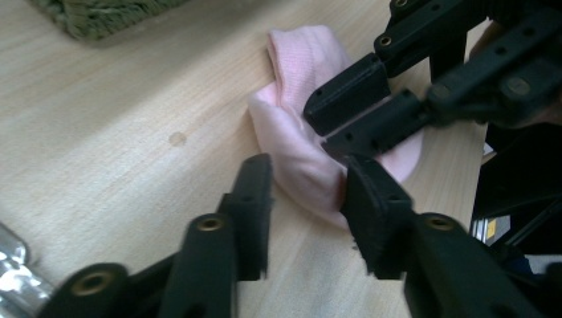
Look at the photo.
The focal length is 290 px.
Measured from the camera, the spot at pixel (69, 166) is 0.09 m away.
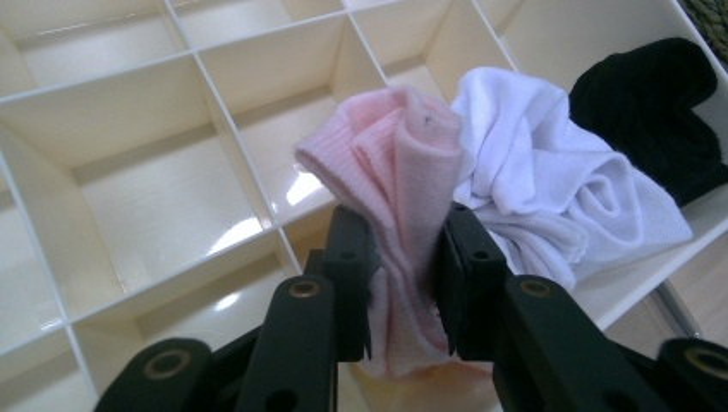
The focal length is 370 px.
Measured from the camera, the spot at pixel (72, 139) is 0.13 m away.
